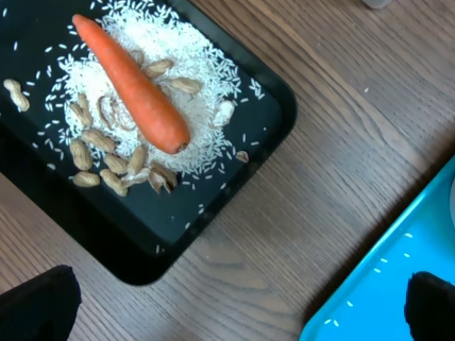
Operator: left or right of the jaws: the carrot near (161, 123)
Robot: Confirmed: left.
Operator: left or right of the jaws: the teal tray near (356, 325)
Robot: Confirmed: right.
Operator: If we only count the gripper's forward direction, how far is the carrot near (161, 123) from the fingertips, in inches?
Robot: Looks like 6 inches.
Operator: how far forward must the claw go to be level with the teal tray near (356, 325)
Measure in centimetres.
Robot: 12 centimetres forward.
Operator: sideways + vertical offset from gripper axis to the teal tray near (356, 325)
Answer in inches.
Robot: It's 4 inches right and 7 inches down in the gripper's frame.
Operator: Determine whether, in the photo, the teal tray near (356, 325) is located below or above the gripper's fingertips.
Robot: In the photo, the teal tray near (356, 325) is below the gripper's fingertips.
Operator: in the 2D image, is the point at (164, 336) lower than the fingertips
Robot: Yes.
